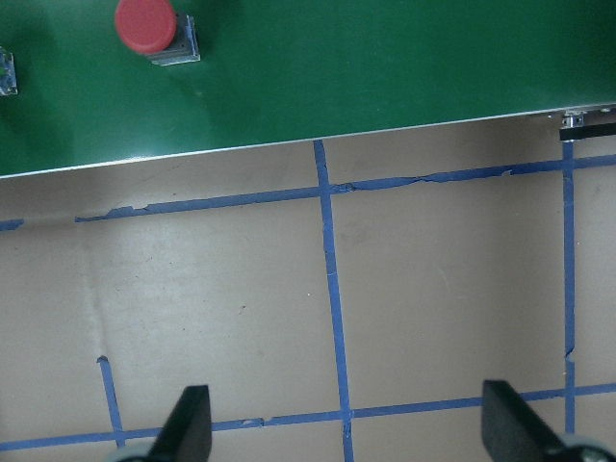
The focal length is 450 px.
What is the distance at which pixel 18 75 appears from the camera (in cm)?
35.4

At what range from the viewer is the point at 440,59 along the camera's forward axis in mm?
347

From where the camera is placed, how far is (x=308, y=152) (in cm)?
43.0

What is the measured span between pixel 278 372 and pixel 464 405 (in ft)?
0.659

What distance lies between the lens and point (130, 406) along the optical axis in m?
0.477

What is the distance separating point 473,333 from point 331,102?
0.279m

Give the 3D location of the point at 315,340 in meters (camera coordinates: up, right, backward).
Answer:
(-0.112, 0.006, -0.463)

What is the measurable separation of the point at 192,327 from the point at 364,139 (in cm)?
25.7

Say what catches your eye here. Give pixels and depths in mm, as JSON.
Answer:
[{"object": "red button", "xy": [146, 24], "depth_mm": 294}]

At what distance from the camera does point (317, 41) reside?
1.137ft

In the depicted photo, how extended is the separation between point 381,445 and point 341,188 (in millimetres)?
282

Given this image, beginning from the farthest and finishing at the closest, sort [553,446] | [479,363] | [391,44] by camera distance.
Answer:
[479,363], [391,44], [553,446]

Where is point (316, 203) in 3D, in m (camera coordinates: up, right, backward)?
(0.029, 0.007, -0.438)

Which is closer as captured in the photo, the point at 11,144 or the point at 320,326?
the point at 11,144

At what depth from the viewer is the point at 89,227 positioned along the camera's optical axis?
1.455ft

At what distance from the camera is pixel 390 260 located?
44.8cm

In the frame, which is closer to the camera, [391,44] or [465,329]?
[391,44]

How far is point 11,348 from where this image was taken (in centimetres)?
46.6
